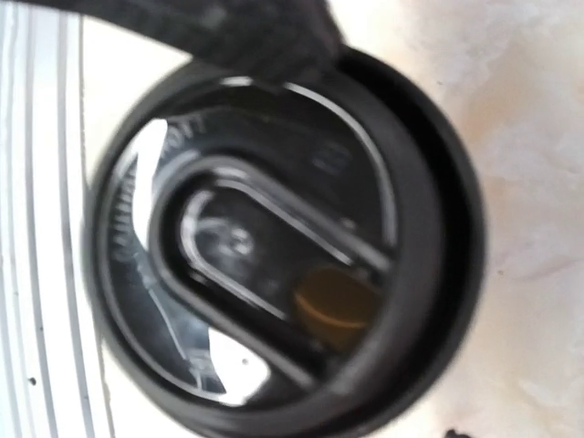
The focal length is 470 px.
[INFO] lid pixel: (284,246)
